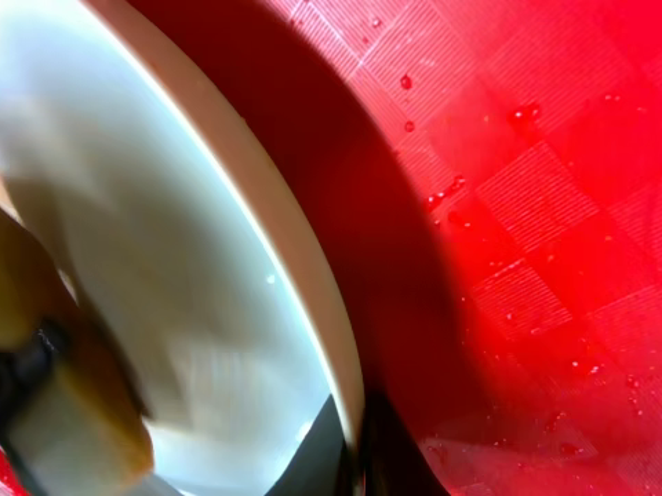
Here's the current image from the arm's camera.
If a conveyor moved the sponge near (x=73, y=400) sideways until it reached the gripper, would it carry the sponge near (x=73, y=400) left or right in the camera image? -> right
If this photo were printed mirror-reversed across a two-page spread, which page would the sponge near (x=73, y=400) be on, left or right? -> right
